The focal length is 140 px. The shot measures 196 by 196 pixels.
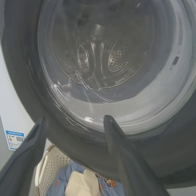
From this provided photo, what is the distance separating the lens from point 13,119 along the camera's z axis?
43.0 centimetres

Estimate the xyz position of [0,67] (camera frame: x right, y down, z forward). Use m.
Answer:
(-0.247, -0.078, 0.330)

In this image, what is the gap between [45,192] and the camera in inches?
16.30

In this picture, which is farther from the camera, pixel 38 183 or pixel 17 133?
pixel 17 133

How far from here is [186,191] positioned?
1.911ft

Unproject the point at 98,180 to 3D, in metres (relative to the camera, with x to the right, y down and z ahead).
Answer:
(0.002, 0.257, 0.447)

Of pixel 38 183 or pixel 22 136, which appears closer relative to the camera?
pixel 38 183

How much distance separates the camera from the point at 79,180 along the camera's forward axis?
41.7cm

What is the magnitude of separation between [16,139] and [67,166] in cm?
20.7

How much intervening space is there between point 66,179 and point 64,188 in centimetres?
2.9

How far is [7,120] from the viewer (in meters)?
0.432

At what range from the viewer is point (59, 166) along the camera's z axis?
0.499 metres

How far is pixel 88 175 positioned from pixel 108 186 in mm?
78

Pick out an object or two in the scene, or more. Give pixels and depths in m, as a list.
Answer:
- basket (51, 165): 0.460 m

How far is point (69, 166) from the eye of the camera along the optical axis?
1.560 ft

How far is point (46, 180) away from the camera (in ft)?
1.429

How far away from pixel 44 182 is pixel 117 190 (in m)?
0.226
